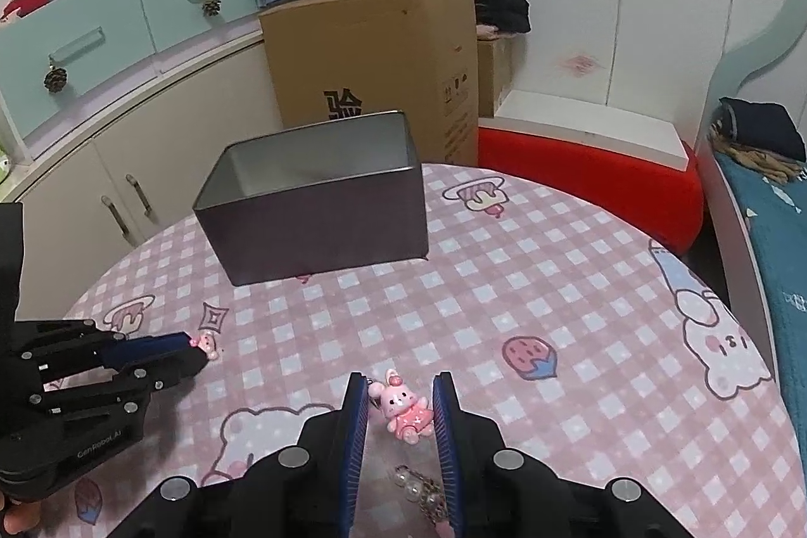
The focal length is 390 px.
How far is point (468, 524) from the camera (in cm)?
6.0
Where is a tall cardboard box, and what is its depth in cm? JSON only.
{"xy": [376, 49], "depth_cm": 71.2}
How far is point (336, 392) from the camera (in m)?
0.199
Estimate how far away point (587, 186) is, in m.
1.096
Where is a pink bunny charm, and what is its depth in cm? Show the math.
Pixel: (408, 415)
Edges: (384, 416), (421, 396)
Apparent size = √((421 - 384)² + (416 - 396)²) = 42 px
Real size ≈ 1.4 cm
Distance = focal length · real size / apparent size = 390 · 1.4 / 42 = 13.0 cm
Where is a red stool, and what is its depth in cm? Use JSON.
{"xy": [654, 198], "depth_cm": 100.3}
